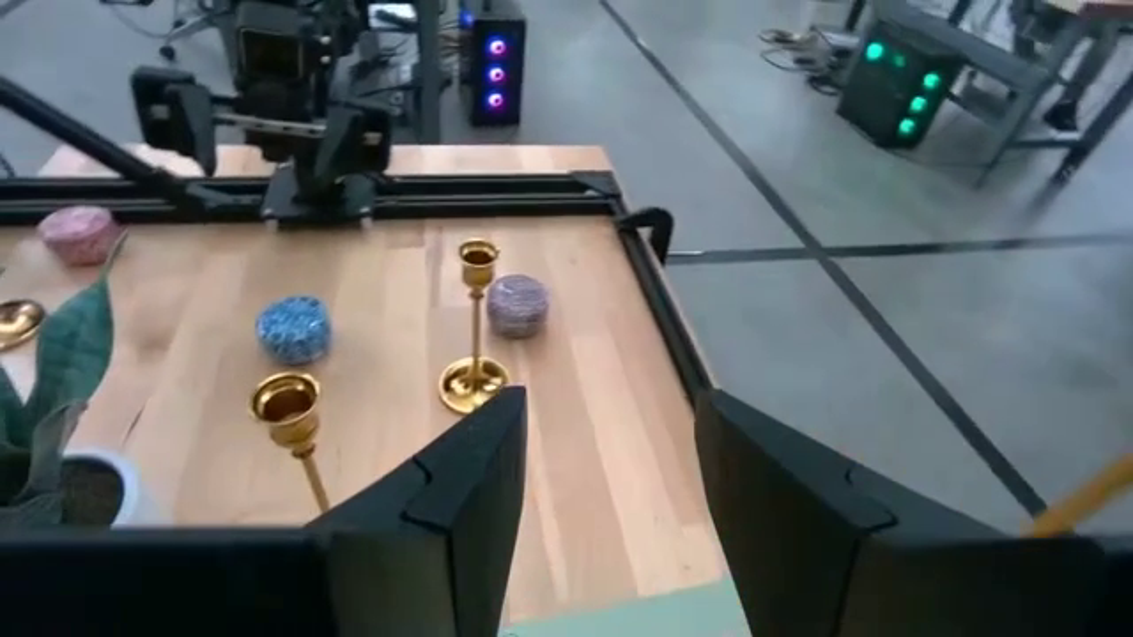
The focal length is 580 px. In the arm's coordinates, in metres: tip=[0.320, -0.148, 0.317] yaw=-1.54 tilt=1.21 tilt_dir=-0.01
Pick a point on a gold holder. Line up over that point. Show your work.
Gold holder: at (473, 379)
Going straight down, the gripper lands: below the picture
Error right in the picture ≈ -0.061 m
Error up in the picture ≈ 0.284 m
Picture right, in the arm's axes = (cos(yaw), sin(yaw)) = (cos(-1.54), sin(-1.54)) = (0.031, -1.000)
Picture up, in the arm's axes = (-sin(yaw), cos(yaw)) = (1.000, 0.031)
Move = error right * picture right + error up * picture up = -0.061 * (0.031, -1.000) + 0.284 * (1.000, 0.031) = (0.282, 0.070) m
Target = tip + move = (0.320, -0.148) + (0.282, 0.070) = (0.602, -0.078) m
Length of the move = sqrt(0.282^2 + 0.070^2) = 0.291 m
Lined up to begin with (within 0.02 m)? 0.291 >= 0.02, so no
